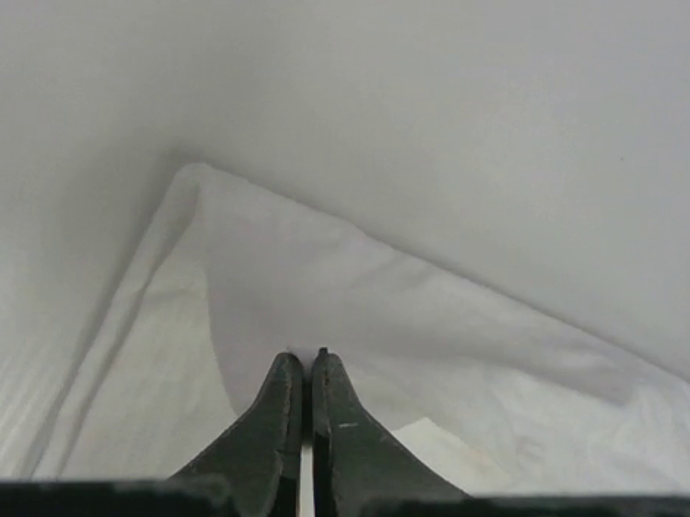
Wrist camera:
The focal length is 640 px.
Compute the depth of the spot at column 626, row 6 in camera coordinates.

Its depth is about 31.8 cm.

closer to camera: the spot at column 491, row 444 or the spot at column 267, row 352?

That would be the spot at column 267, row 352.

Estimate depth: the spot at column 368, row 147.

It's 25.1 cm away.

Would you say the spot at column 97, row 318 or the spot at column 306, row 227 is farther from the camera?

The spot at column 306, row 227 lies farther out.

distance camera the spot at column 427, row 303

26.8 cm from the camera.

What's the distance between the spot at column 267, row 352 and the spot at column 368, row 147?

approx 8.8 cm

